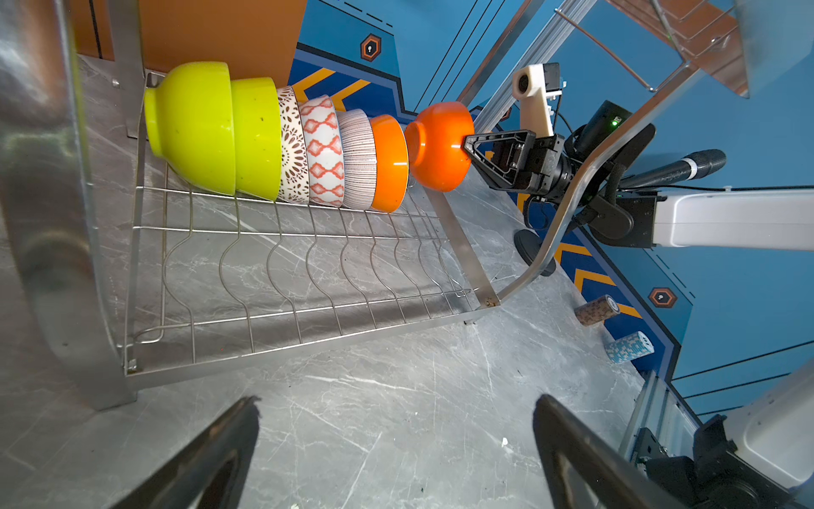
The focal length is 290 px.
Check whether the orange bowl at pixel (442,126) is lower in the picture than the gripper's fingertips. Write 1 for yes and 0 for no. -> 0.
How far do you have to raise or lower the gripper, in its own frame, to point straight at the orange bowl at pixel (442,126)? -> Up 5.7 centimeters.
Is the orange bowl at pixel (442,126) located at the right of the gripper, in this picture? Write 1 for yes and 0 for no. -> 1
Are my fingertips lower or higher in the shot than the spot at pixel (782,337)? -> Lower.
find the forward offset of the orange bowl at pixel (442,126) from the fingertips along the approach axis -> 31.2 centimeters.
